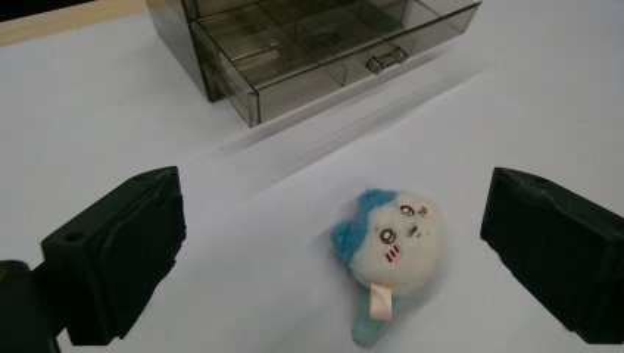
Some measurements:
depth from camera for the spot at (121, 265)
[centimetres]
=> I'd say 6.6 centimetres.
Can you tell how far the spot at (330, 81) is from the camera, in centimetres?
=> About 22.4 centimetres.
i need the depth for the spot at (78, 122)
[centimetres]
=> Roughly 24.8 centimetres from the viewpoint.
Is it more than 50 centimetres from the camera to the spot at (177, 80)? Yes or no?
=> no
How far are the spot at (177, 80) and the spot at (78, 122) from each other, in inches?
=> 3.3 inches
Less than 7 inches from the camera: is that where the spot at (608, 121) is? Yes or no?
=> no
